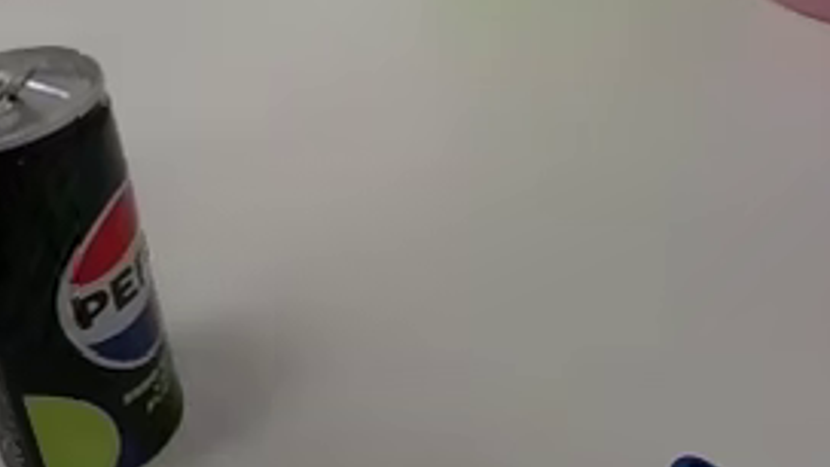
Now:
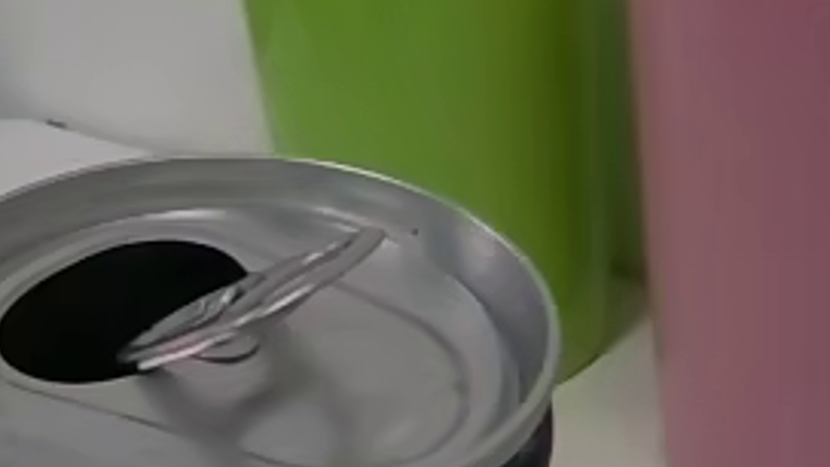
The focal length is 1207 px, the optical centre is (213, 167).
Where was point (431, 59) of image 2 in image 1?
out of view
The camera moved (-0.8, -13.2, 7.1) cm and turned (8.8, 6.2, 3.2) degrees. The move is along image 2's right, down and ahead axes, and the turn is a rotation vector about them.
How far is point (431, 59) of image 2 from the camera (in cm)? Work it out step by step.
Same point in image 1: out of view, so can't triangulate
Estimated depth ≈ 47.5 cm
